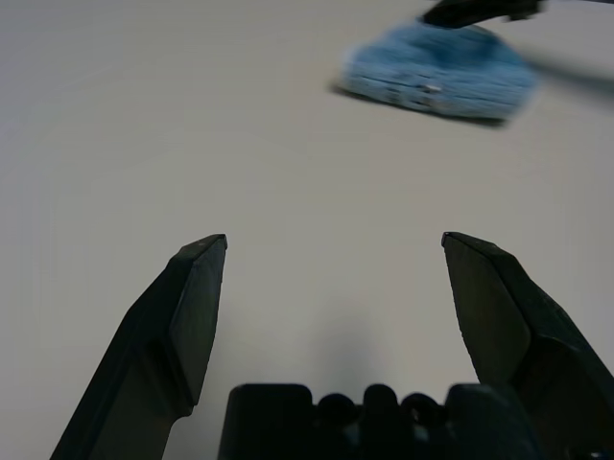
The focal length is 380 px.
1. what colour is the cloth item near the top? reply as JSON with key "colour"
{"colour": "blue"}
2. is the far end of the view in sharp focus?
No, the far end of the view is blurry.
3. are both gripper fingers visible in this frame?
Yes, one finger shows on the left and one on the right.
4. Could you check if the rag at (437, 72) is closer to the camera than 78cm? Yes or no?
yes
